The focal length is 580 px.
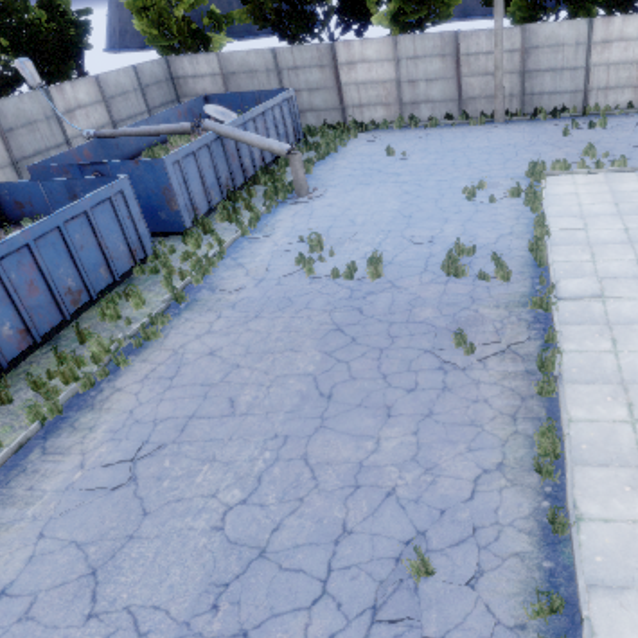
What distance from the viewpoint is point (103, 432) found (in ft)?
34.3

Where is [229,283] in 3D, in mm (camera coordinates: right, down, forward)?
(-2094, -808, 15097)

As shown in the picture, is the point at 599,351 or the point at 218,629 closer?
the point at 218,629

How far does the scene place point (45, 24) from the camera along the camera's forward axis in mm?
28569

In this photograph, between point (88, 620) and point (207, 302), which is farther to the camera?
point (207, 302)

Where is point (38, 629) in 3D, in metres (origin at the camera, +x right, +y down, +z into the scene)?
(-3.23, 3.69, 7.10)

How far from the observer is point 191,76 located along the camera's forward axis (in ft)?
104

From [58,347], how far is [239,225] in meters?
6.49

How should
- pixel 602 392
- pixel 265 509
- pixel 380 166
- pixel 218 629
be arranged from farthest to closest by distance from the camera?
pixel 380 166 > pixel 602 392 > pixel 265 509 > pixel 218 629

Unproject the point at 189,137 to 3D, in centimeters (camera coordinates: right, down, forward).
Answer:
(-496, -721, 2569)

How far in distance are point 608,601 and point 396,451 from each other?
3.69 meters

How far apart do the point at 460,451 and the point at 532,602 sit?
266cm

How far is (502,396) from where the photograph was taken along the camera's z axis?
917 cm

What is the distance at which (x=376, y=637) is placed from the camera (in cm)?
595

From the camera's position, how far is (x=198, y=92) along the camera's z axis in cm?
3188

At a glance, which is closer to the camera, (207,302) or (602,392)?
(602,392)

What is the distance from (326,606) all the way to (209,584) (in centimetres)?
155

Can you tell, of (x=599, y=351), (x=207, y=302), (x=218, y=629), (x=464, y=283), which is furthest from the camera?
(x=207, y=302)

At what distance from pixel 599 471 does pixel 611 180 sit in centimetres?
1340

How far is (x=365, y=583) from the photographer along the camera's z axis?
6593mm

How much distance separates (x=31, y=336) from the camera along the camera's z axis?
1342 centimetres

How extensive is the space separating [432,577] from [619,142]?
2043 centimetres

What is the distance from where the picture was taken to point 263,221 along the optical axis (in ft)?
62.7
